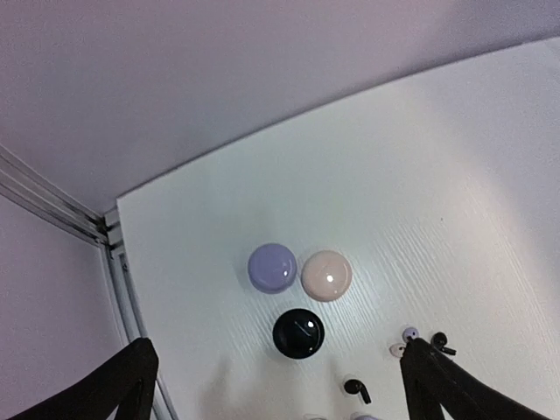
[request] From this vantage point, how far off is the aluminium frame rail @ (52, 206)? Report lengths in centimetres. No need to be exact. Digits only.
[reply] 29
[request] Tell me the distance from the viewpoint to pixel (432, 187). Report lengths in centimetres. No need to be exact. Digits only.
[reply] 32
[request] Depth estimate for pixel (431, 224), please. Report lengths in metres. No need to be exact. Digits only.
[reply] 0.30
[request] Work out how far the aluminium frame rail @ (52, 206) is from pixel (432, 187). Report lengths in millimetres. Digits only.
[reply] 455
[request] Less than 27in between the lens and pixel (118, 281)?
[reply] yes
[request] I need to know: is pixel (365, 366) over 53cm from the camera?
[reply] no
